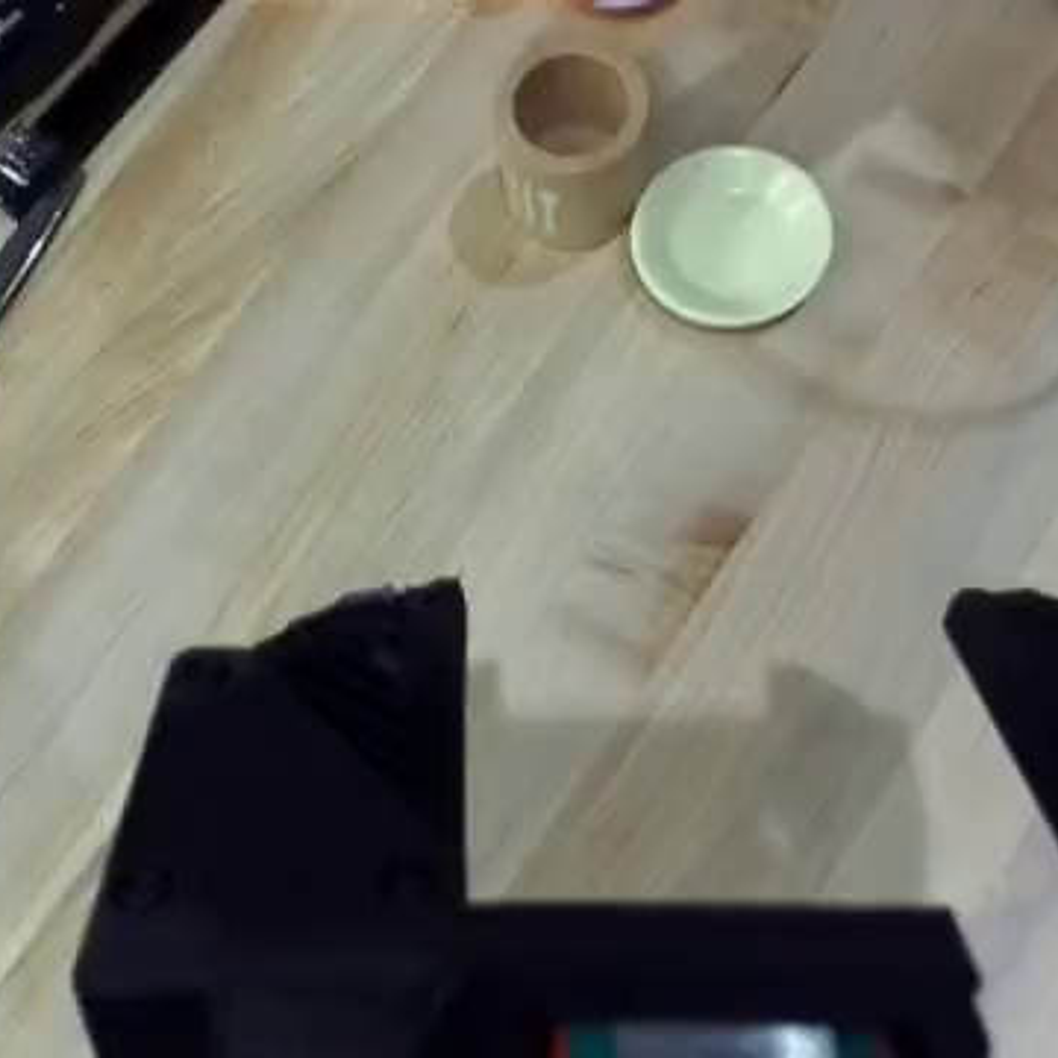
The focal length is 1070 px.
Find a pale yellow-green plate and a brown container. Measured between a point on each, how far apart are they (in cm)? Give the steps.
Pale yellow-green plate: at (733, 224), depth ≈ 43.7 cm
Brown container: at (577, 98), depth ≈ 42.2 cm
Difference in the image plane ≈ 7.9 cm
Depth difference = 43.7 - 42.2 = 1.5 cm
Straight-line distance = sqrt(difference in the image plane^2 + depth difference^2) = sqrt(7.9^2 + 1.5^2) = 8.0 cm
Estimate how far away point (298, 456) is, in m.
0.44
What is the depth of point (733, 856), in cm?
38.5
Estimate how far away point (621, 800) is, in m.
0.39
